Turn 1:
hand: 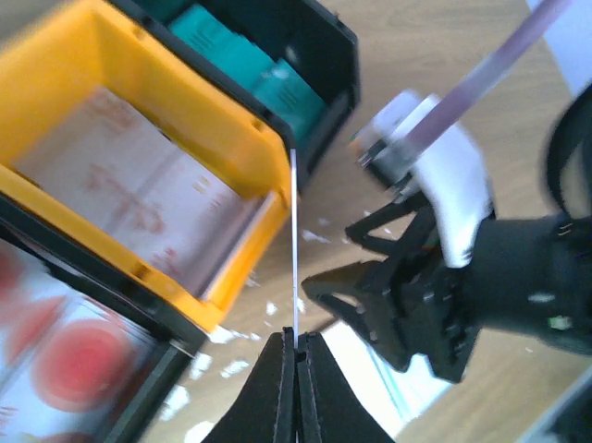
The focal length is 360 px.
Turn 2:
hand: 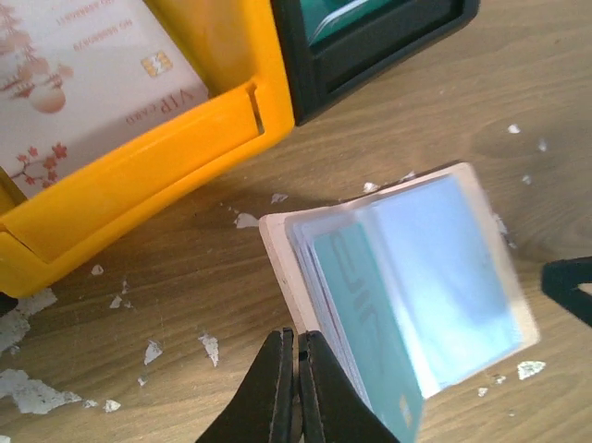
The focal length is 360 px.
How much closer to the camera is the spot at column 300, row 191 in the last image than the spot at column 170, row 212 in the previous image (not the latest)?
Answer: 7.7 centimetres
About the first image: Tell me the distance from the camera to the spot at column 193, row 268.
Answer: 25.6 centimetres
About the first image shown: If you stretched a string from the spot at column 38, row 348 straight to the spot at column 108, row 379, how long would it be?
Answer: 4.4 centimetres
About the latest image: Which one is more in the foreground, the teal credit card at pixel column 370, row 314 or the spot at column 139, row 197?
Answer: the spot at column 139, row 197
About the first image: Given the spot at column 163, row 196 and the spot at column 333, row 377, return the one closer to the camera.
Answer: the spot at column 333, row 377
